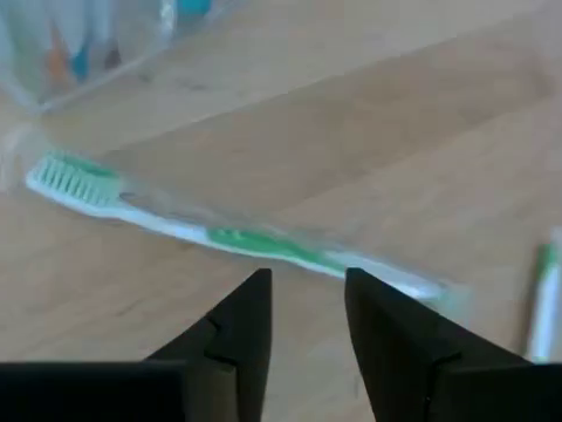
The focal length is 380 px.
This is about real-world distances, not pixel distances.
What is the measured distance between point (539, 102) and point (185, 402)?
9.82 inches

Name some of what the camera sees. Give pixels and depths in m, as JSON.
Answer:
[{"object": "wrapped green toothbrush", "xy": [212, 230], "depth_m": 0.149}]

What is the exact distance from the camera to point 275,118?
6.49 inches

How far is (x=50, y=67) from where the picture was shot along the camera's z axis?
138 millimetres

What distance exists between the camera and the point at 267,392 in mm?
153

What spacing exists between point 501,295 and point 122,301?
0.181 metres

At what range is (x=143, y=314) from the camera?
14.1 cm

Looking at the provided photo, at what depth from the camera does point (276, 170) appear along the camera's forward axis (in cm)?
16.3

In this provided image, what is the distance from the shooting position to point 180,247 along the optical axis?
0.483 ft

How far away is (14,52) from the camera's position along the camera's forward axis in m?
0.135

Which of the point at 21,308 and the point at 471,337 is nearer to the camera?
the point at 471,337

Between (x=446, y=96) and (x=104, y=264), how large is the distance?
7.02 inches

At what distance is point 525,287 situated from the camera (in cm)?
20.0

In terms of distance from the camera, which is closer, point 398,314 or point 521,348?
point 398,314

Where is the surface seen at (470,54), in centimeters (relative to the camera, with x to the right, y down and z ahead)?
(10.0, -8.3, 20.3)

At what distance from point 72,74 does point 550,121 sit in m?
0.243

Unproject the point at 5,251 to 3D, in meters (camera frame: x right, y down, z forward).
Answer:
(-0.096, 0.014, 0.128)

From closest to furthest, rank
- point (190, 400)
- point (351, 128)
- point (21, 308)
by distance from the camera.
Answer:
1. point (190, 400)
2. point (21, 308)
3. point (351, 128)
